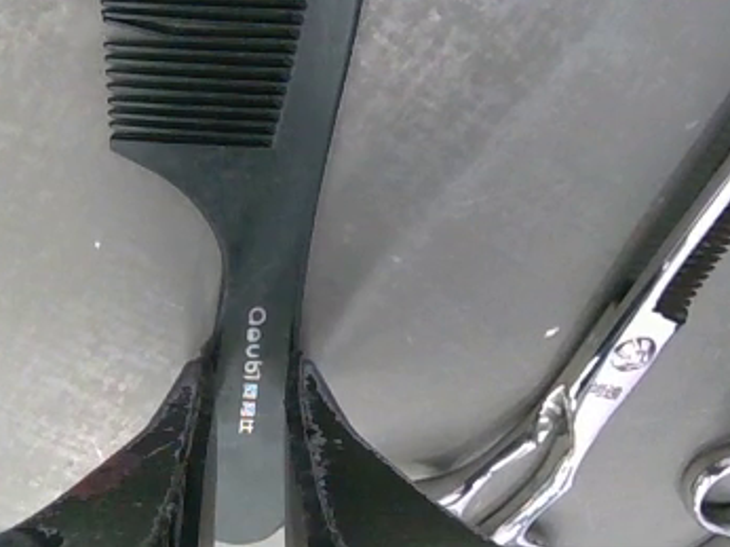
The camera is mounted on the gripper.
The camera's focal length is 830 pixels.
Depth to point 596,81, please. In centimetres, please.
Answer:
Close to 12.7cm.
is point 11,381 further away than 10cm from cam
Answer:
yes
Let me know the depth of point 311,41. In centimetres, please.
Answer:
Point 311,41 sits about 11.5cm away.
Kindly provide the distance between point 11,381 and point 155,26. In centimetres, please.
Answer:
About 7.3cm apart.
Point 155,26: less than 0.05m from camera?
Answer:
no
